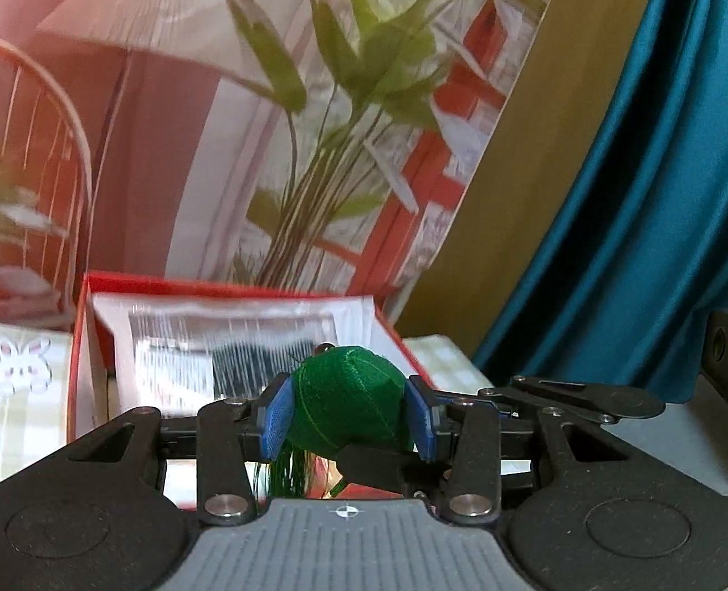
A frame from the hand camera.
Next, the distance between the red box @ x=81, y=354 and the teal curtain @ x=688, y=160. I need it in millimetres. No need to be exact. Say it as you would aloud.
Six hundred ninety millimetres
Of the green stuffed pouch @ x=349, y=399 and the printed backdrop @ x=133, y=104, which has the smaller depth?
The green stuffed pouch
From where this photo was taken, how far away is pixel x=178, y=78 (millimetres)? No need to be exact. Say it as you would aloud.
Three hundred forty-eight millimetres
What's nearer the camera in this picture, the red box @ x=81, y=354 or pixel x=250, y=314?
The red box @ x=81, y=354
Is pixel x=185, y=179 at less than 200 millimetres from the camera?
No
